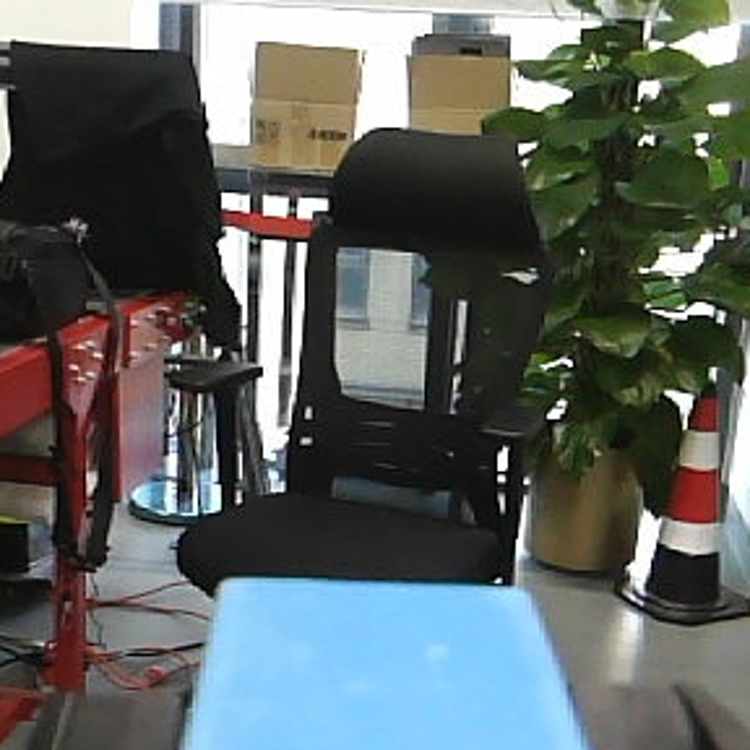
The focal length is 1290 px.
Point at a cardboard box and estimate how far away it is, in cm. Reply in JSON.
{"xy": [303, 84], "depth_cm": 299.2}
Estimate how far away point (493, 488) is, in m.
2.288
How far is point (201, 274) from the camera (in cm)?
242.5
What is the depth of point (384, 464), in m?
2.380
